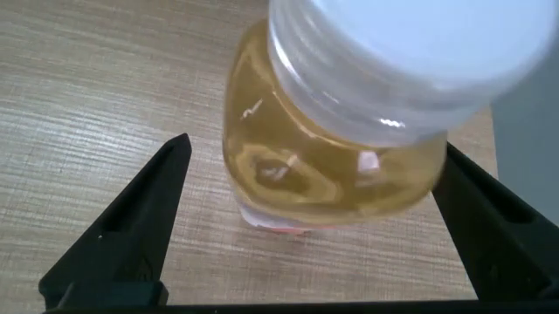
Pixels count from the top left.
Nearer to camera: point column 68, row 229, or point column 189, row 37?
Should be point column 68, row 229.
Checking: how far is point column 61, row 236 from my camera right now (m)?
About 0.182 metres.
From where this photo was taken, how far away is point column 134, row 118 (m)?
Somewhere near 0.206 metres.
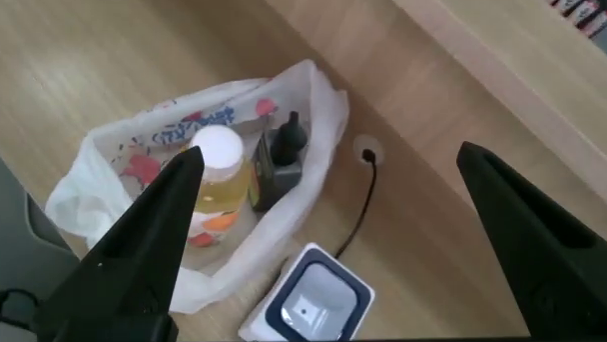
Nearer to camera: point column 462, row 215, or point column 81, row 278?
Should be point column 81, row 278.
Checking: how far is point column 494, row 124 from my camera right now (m)?
About 0.390 metres.
From where this photo was taken, how far away is point column 270, row 14 (m)?
Somewhere near 0.531 metres.
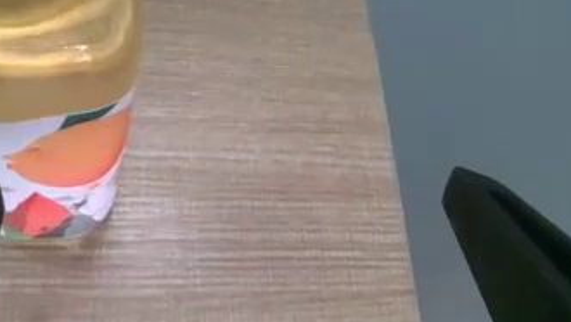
Nearer to camera: point column 243, row 2, or point column 23, row 291?
Should be point column 23, row 291.
Checking: how far is point column 284, row 83 from my camera right now (m)?
About 0.313 metres.
From where this photo was taken, how far away is point column 281, row 246 (m)?
Somewhere near 0.276 metres.
